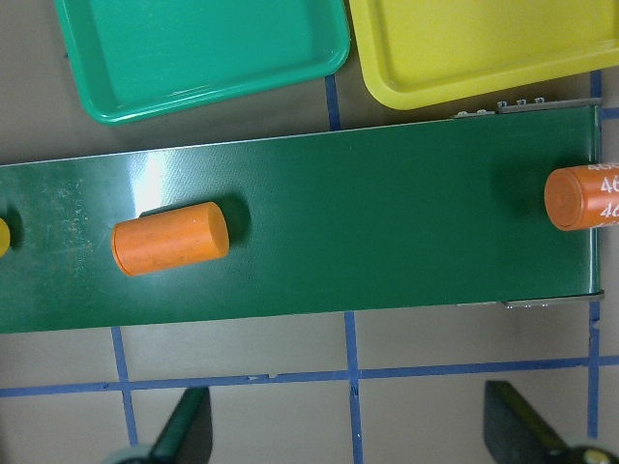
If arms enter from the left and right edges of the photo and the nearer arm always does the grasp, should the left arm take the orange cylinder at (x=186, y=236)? yes
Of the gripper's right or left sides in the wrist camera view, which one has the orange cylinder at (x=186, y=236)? left
